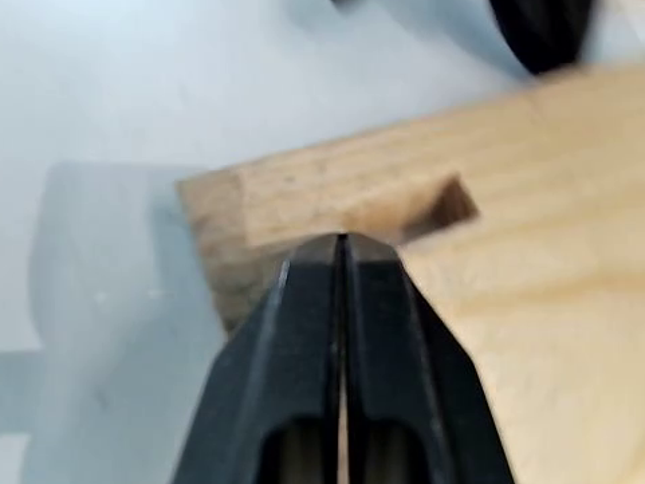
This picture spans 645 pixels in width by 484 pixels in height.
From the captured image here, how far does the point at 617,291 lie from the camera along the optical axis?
0.368ft

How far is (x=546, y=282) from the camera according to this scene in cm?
11.0

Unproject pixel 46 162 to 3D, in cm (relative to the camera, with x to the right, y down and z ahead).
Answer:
(-8.2, -2.3, 12.2)

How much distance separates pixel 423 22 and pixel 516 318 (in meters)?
0.130

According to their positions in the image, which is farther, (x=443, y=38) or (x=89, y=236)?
(x=443, y=38)

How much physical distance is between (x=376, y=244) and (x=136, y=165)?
83mm

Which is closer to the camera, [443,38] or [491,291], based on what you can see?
[491,291]

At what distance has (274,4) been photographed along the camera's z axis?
15.7 cm

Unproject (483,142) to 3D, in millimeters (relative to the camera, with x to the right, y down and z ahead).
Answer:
(49, -30, 123)

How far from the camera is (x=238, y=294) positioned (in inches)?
3.83

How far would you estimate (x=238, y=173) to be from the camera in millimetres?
108

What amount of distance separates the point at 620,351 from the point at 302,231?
8.9cm

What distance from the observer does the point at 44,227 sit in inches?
4.59

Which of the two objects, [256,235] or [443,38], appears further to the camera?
[443,38]

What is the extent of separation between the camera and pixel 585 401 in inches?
3.93

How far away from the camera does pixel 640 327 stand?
0.110 m

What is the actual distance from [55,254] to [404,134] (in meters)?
0.105

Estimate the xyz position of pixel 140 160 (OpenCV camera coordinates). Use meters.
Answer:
(-0.056, -0.025, 0.127)

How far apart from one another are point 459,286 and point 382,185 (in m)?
0.034

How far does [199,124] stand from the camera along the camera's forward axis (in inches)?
5.28

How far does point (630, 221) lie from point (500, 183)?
42mm
